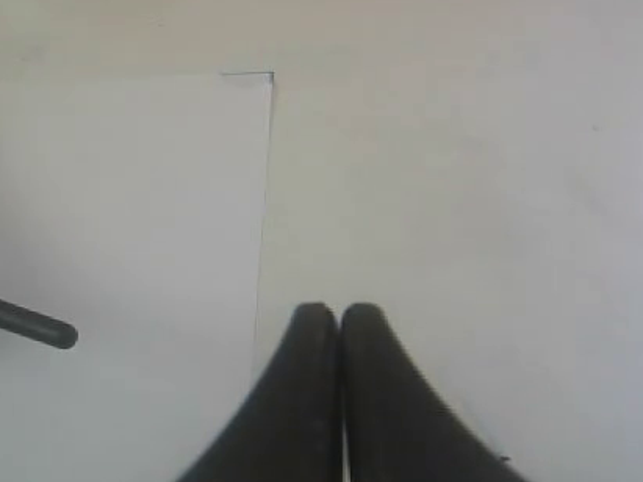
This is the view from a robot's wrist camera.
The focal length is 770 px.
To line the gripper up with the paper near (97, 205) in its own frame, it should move 11 cm to the left and 9 cm down.
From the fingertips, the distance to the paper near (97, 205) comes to 30 cm.
